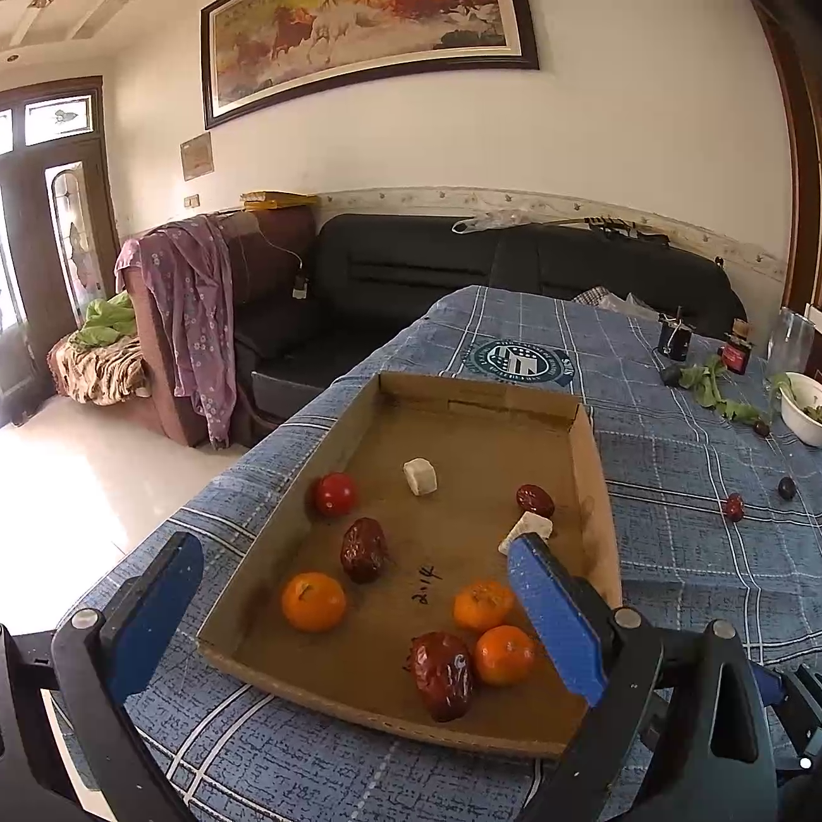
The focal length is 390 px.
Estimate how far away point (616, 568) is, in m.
0.173
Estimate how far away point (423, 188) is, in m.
1.495
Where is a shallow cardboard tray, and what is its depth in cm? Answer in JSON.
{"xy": [490, 437], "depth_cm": 33.8}
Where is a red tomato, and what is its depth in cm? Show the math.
Location: (336, 489)
Endpoints: (313, 494), (356, 494)
Size in pixels = 356 - 313 = 43 px
Actual size ≈ 3.0 cm
Distance from the camera = focal length · actual size / size in pixels = 390 · 3.0 / 43 = 27.2 cm
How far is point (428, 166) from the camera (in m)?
1.434
